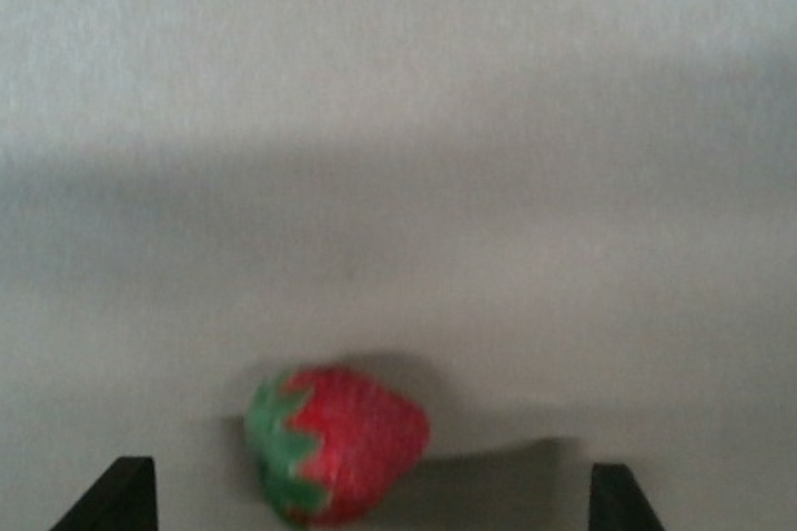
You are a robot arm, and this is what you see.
What distance separates the strawberry from the camera?
approximately 0.137m
open gripper how much for the strawberry?
approximately 0.035m
